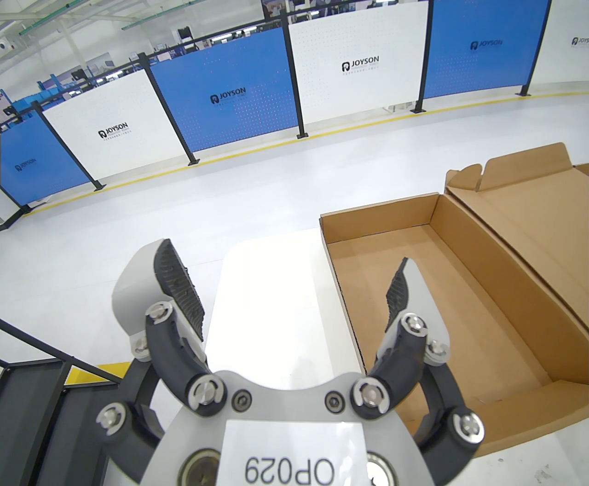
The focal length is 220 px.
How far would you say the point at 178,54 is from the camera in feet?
7.217

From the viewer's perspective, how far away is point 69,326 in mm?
1316

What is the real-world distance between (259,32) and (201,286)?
2508 mm

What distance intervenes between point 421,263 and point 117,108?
3.327 metres

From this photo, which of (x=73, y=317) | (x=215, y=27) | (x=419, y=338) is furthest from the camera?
(x=215, y=27)

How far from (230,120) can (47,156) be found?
2366mm

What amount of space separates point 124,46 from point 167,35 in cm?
66.6

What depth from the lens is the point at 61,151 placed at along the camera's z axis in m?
2.527

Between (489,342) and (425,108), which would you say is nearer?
(489,342)

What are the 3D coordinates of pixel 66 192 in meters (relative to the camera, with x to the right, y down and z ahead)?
(-3.035, -0.765, 2.896)

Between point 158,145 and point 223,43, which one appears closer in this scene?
point 223,43

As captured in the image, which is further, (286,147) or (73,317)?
(286,147)

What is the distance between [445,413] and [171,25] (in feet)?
15.478

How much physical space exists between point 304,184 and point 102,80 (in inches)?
102.21

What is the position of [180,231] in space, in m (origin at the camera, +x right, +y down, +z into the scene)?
(-0.855, -0.132, 1.812)

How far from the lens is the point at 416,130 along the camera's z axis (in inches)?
88.52

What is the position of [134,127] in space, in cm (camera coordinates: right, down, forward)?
(-177.5, -142.4, 251.0)

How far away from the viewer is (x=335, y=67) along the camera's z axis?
2.238 m

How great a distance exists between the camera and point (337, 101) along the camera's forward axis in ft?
8.174

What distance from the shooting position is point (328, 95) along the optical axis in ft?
8.039

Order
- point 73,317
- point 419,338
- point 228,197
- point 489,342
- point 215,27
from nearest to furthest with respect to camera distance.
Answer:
1. point 419,338
2. point 489,342
3. point 73,317
4. point 228,197
5. point 215,27

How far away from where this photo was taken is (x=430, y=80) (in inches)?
90.34

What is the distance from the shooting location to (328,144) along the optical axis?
7.912ft
